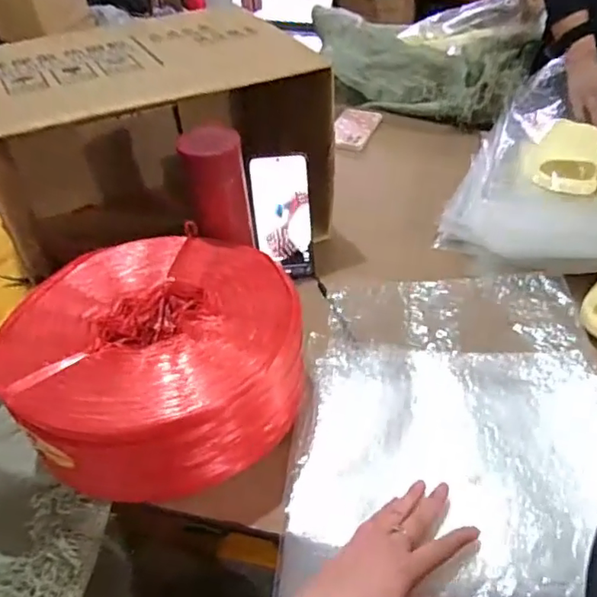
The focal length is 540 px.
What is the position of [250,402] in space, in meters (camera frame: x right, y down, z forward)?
(-0.044, 0.100, 0.509)

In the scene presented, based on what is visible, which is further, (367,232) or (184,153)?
(367,232)

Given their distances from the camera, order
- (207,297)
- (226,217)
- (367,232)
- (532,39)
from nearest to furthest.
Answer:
(207,297), (226,217), (367,232), (532,39)

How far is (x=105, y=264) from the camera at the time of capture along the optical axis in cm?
61.4

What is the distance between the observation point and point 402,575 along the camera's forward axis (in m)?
0.411

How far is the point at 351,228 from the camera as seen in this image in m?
0.858

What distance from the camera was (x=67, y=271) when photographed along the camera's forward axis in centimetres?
59.5

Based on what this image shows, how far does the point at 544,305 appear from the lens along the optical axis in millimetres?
645

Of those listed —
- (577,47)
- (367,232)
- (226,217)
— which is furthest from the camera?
(577,47)

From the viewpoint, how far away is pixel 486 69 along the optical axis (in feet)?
3.755

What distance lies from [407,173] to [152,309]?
1.967 feet

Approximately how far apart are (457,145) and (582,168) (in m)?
0.319

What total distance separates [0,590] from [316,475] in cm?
32.7

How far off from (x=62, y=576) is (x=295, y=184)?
1.726ft

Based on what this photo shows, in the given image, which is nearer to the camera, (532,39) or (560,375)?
(560,375)

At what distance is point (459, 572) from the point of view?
435 mm

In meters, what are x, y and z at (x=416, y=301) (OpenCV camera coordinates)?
(0.149, 0.006, 0.668)

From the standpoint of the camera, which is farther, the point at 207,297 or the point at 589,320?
the point at 589,320

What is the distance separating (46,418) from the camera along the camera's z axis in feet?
1.506

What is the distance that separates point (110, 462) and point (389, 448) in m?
0.281

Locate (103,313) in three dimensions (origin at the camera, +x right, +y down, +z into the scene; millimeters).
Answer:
(-192, 19, 555)

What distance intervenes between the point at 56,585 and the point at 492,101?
3.681 ft

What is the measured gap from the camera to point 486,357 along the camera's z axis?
0.605 metres
